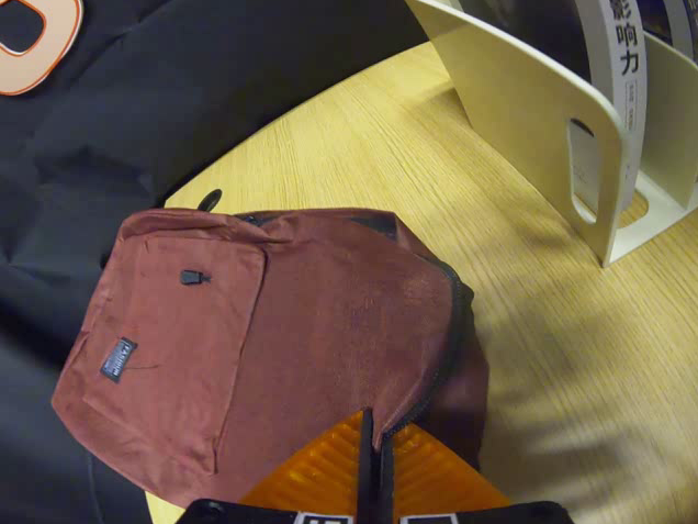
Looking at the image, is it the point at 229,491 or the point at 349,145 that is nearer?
the point at 229,491

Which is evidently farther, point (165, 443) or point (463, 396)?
point (165, 443)

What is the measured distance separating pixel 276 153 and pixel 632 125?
1.544ft

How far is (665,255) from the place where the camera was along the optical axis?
0.177 meters

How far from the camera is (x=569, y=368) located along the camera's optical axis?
0.181 m

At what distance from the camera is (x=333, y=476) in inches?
3.31

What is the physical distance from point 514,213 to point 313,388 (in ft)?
0.698

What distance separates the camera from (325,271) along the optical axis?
0.776 ft

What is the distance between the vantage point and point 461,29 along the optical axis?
6.96 inches

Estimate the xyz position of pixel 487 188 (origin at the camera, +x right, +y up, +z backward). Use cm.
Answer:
(12.1, 7.5, -28.6)

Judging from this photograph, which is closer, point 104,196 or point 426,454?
point 426,454

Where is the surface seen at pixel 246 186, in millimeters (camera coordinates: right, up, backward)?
(-153, 129, -500)

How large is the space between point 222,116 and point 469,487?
2.084 feet

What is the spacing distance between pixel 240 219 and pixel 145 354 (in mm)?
174

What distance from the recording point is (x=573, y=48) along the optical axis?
5.04 inches

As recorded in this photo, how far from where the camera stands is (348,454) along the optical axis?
0.316ft

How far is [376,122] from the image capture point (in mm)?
425

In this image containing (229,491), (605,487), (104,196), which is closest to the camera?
(605,487)

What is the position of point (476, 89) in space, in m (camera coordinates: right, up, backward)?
(0.103, 0.164, -0.245)

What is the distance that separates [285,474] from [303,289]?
164 millimetres

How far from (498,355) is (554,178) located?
14.6 centimetres

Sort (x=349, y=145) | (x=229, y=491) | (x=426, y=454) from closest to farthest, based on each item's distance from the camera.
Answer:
1. (x=426, y=454)
2. (x=229, y=491)
3. (x=349, y=145)

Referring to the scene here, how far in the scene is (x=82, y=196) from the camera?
1.771 feet
